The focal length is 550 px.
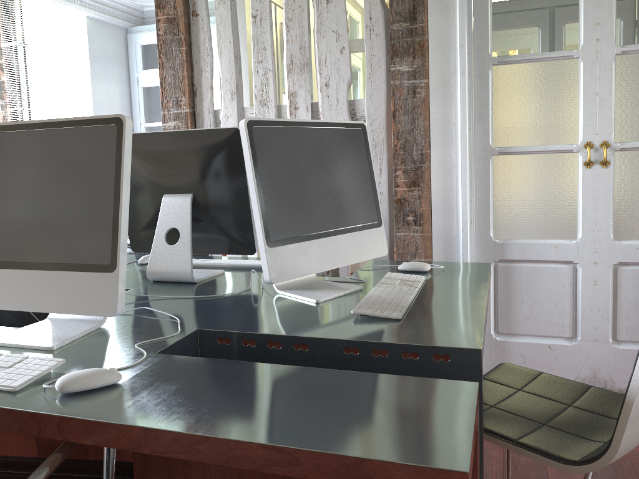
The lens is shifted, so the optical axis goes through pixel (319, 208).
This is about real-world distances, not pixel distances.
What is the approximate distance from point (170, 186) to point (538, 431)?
1263 mm

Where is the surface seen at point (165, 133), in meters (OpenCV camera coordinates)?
(-0.49, -0.24, 1.78)

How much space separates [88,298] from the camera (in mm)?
1135

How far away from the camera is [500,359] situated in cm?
265

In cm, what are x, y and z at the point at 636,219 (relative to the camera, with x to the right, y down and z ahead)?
(139, 5, 242)

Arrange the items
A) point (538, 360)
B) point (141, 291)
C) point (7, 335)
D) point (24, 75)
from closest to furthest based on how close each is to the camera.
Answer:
point (7, 335), point (141, 291), point (538, 360), point (24, 75)

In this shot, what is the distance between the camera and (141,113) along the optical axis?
6.83 m

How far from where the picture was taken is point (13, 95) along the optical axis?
136 inches

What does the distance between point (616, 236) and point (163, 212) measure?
1944 mm

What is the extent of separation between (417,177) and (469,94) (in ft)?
1.46

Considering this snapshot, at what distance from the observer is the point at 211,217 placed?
1.79 meters

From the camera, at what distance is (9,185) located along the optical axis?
123 centimetres

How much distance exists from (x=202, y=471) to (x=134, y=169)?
108cm

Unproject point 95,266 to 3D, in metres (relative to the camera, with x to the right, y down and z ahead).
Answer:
(-0.46, 0.12, 1.14)

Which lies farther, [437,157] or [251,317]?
[437,157]

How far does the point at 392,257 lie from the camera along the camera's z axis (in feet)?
9.10

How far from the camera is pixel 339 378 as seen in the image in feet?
3.12

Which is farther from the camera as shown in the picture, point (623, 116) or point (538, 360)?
point (538, 360)

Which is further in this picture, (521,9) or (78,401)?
(521,9)

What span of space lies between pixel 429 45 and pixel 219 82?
4291 millimetres

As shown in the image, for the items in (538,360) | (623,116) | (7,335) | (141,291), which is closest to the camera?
(7,335)

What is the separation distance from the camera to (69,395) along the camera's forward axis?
0.92 metres

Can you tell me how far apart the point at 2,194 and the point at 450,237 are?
193 cm
